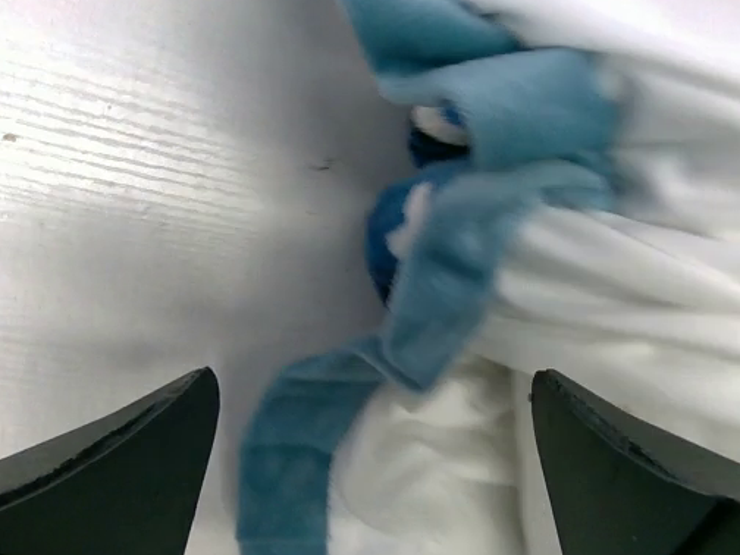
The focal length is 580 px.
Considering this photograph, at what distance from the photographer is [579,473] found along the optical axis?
10.8 cm

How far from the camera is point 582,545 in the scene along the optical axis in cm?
10.6

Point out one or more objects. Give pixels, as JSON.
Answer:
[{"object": "pillowcase", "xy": [429, 292]}]

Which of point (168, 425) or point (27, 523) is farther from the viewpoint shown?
point (168, 425)

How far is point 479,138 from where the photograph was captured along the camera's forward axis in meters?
0.150

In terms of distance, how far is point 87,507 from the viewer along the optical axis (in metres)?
0.087

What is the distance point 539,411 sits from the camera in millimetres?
141

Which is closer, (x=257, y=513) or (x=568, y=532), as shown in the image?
(x=568, y=532)

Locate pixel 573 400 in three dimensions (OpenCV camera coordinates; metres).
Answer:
(0.042, 0.025, 0.116)

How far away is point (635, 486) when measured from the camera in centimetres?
8.3

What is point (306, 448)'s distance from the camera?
8.11 inches

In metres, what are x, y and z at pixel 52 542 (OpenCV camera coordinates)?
(-0.044, 0.036, 0.079)

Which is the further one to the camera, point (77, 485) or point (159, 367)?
point (159, 367)

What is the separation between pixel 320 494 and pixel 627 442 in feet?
0.460

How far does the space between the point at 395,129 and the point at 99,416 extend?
0.537ft

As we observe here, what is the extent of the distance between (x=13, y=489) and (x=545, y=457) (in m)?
0.108

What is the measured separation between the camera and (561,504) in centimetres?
12.0
